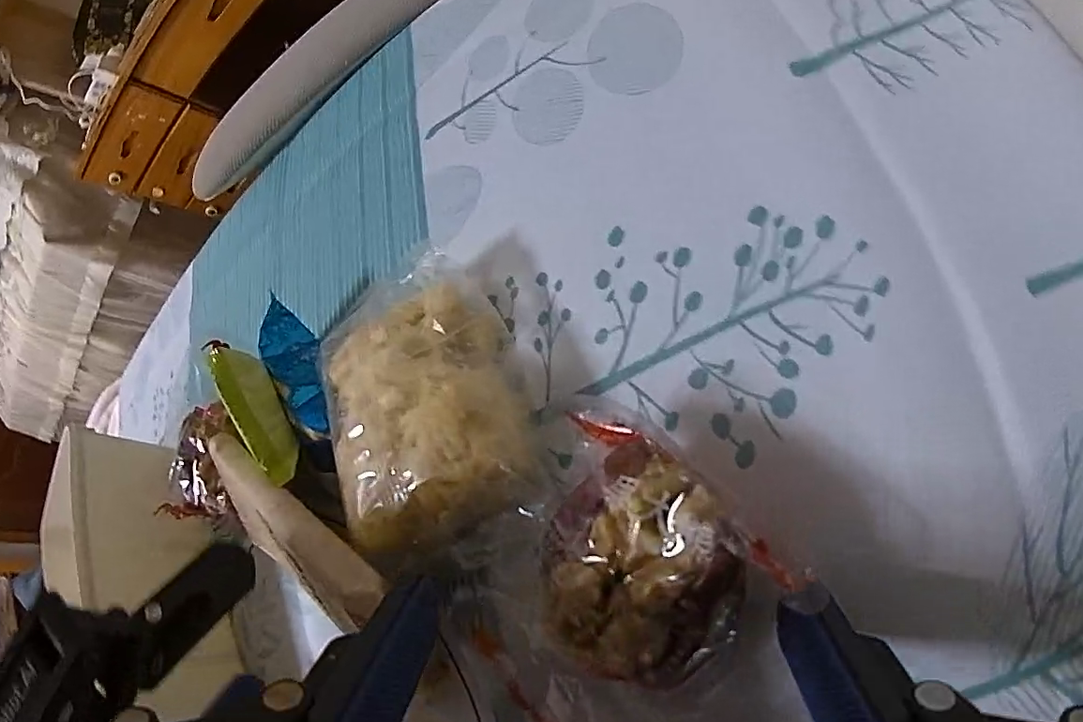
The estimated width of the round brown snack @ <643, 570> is 4.6 cm.
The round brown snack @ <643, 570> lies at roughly 11.1 cm from the camera.
